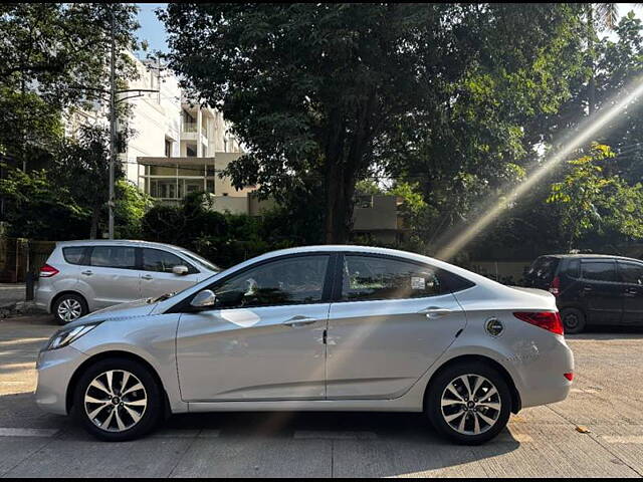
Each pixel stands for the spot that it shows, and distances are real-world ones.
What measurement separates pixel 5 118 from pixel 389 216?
1674cm

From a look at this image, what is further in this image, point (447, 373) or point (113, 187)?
point (113, 187)

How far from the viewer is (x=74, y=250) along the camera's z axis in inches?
412

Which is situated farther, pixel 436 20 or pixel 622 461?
pixel 436 20

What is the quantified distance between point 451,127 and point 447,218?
17.7 feet

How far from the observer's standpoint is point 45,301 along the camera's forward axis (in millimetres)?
10312

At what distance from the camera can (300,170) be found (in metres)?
16.2

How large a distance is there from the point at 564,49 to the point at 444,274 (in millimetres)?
12521

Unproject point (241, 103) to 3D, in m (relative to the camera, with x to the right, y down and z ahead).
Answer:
(-1.98, -3.39, 12.84)

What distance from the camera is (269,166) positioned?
45.9ft

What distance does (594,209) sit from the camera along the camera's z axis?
15945 millimetres

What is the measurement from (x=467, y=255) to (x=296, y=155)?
1132 cm

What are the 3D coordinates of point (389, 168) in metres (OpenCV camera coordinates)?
(2.57, -2.76, 19.70)

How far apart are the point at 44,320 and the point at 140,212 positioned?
51.9 ft

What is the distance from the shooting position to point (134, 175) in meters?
39.1

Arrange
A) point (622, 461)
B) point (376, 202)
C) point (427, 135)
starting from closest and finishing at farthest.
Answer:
point (622, 461)
point (427, 135)
point (376, 202)

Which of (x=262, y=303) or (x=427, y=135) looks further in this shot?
(x=427, y=135)

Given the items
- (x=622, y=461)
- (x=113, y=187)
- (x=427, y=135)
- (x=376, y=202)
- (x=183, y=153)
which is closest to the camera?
(x=622, y=461)

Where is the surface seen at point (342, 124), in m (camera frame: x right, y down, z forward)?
(0.59, -3.37, 14.94)

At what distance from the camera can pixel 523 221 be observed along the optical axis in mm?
20734

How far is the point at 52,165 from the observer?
19.5 meters

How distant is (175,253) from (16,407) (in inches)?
212

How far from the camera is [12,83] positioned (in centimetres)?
1966
